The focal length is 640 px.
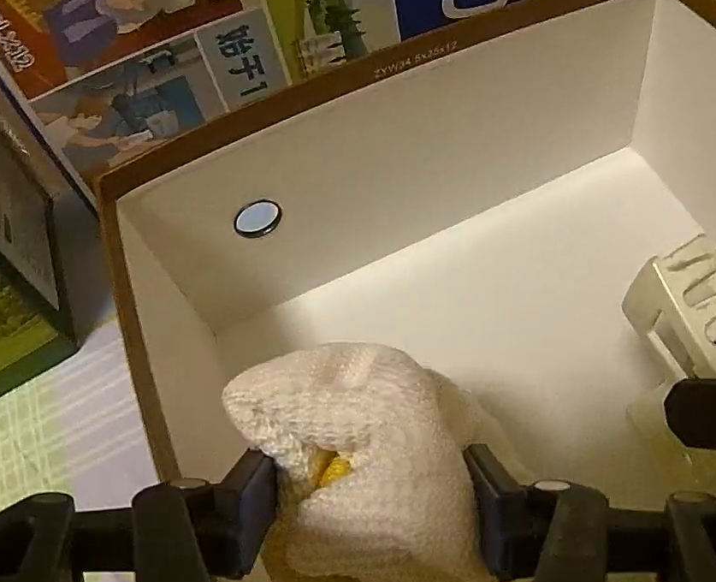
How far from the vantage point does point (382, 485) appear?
0.127m

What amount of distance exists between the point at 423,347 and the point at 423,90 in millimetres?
112

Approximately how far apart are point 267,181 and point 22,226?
0.158 m

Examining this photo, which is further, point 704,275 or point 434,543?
point 704,275

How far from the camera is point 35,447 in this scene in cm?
29.0

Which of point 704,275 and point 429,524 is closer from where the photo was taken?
point 429,524

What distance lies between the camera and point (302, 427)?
0.446 feet

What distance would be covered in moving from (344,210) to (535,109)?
0.312 ft

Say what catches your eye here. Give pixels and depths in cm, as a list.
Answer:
- bunched white cloth (380, 435): 13.3 cm
- open box (389, 145): 24.9 cm

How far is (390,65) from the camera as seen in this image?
0.218m

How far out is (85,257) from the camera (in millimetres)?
349

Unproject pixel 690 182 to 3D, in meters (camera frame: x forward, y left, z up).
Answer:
(0.280, -0.163, 0.054)

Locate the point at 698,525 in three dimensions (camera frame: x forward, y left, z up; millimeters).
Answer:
(79, -50, -34)

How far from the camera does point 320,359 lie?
14.7 centimetres

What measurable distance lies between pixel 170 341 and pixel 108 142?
0.466 ft

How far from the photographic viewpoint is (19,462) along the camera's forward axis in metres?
0.286

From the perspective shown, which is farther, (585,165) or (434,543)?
(585,165)

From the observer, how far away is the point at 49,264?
32.6 cm
